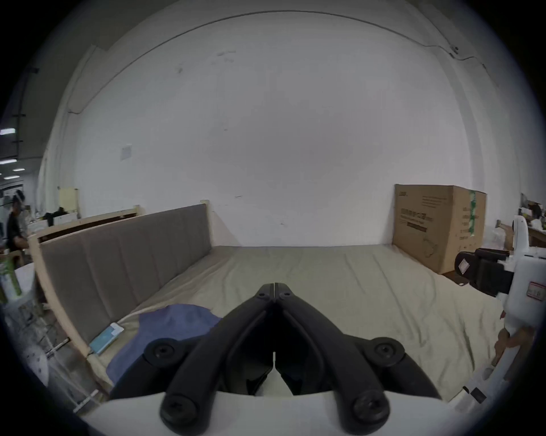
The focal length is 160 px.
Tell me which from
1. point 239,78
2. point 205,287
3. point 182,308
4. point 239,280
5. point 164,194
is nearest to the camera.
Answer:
point 182,308

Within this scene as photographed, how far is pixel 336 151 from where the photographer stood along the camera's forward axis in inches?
41.67

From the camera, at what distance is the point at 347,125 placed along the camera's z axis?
3.313 ft

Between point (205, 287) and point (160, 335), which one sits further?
point (205, 287)

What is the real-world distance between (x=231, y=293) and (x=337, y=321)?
1.420 feet

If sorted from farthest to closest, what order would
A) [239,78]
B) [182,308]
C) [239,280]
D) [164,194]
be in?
[164,194], [239,78], [239,280], [182,308]

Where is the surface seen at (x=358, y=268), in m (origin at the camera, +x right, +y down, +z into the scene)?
(0.466, 0.274, 0.781)

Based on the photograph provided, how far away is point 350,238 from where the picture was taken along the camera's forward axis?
115.7 centimetres

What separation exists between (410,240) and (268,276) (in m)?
1.004

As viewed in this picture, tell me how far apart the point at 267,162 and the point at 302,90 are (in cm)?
66.6

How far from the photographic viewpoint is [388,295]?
51.7cm

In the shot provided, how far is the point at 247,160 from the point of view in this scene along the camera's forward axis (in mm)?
1134

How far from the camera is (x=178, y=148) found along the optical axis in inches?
45.76

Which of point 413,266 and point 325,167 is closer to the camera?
point 413,266

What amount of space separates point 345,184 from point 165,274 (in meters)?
1.274

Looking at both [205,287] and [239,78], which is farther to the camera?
[239,78]

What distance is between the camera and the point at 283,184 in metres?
1.140

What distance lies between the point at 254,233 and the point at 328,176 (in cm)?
70.3

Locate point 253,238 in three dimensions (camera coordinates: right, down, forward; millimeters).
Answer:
(-152, 153, 1235)

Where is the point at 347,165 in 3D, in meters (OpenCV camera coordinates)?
(0.546, -0.389, 1.069)

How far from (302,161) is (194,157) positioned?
862mm

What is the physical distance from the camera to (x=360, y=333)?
36.5 cm

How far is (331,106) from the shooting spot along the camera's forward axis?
0.994 metres
